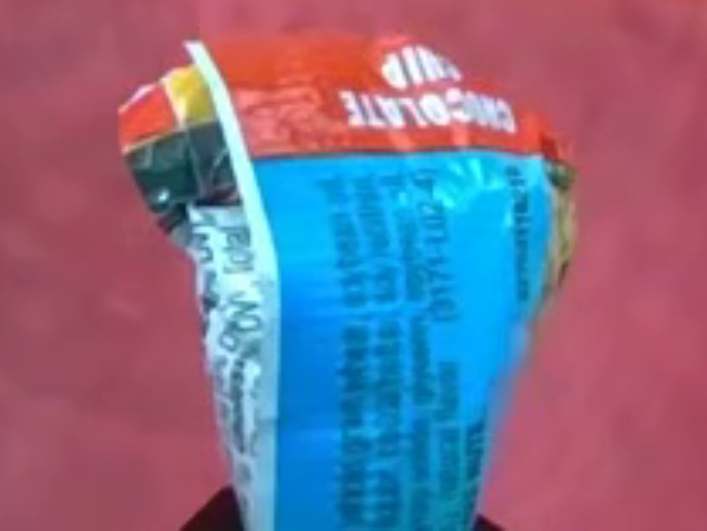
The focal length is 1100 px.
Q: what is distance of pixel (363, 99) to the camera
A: 8.1 centimetres
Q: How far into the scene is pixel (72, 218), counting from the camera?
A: 16.7 centimetres
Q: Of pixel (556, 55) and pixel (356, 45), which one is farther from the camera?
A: Pixel (556, 55)
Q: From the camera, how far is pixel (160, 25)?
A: 16.7 centimetres
